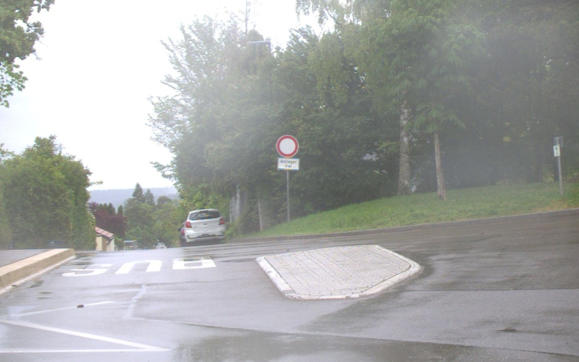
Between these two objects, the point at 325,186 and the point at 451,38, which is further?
the point at 325,186

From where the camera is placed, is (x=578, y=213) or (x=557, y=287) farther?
(x=578, y=213)

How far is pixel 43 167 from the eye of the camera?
48981mm

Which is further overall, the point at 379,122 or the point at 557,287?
the point at 379,122

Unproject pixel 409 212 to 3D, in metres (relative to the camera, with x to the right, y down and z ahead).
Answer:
(2.71, 0.70, 30.57)

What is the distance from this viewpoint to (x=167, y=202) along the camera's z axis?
3612 cm

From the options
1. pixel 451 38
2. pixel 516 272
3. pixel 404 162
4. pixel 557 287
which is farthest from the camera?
pixel 404 162

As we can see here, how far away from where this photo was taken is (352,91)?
121 ft

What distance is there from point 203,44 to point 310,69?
1004 inches

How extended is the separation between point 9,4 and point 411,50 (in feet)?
31.1

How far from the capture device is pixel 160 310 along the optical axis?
12993 mm

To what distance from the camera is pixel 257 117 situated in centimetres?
4004

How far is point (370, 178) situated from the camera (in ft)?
132

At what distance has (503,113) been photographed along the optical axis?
40.1 meters

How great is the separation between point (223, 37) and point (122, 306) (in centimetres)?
5102

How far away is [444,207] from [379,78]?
6.79 m

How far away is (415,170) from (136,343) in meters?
26.7

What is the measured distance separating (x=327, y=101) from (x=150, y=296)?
25.2 metres

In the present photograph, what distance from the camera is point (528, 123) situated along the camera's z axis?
42.6 metres

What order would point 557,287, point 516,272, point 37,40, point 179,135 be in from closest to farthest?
point 557,287, point 516,272, point 37,40, point 179,135

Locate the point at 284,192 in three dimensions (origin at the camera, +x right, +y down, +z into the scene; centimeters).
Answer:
(-15, 36, 4122)

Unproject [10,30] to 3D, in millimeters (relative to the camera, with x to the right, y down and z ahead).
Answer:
(-5760, -3080, 28084)

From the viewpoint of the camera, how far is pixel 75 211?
50.4 m
